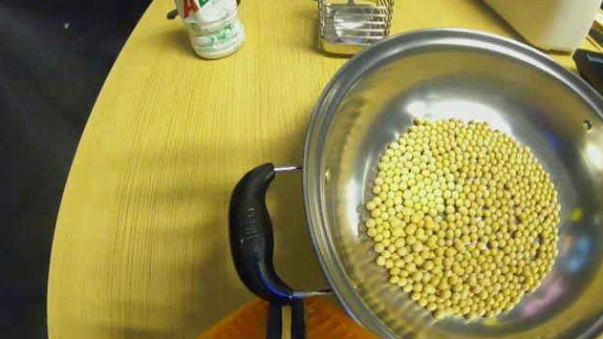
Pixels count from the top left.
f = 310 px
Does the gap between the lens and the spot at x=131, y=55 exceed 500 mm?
no

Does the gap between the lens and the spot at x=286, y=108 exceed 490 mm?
no

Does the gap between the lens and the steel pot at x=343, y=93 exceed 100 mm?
yes

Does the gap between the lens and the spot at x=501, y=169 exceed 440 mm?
no

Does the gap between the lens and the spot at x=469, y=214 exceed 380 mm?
no

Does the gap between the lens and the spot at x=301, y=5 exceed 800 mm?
no

